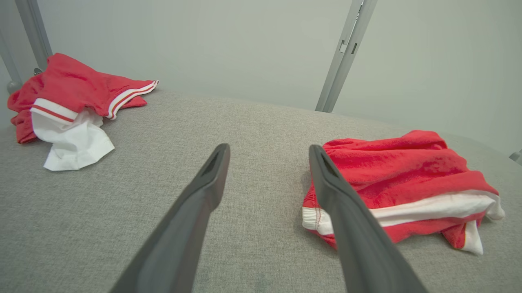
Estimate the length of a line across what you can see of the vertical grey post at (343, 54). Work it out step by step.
Actual size ≈ 7.2 cm
Opposite edges: (335, 51), (354, 58)
Apparent size = √((354 − 335)² + (58 − 51)²) = 20 px
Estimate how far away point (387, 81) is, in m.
0.72
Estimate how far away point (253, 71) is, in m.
0.69
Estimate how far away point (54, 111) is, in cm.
21.2
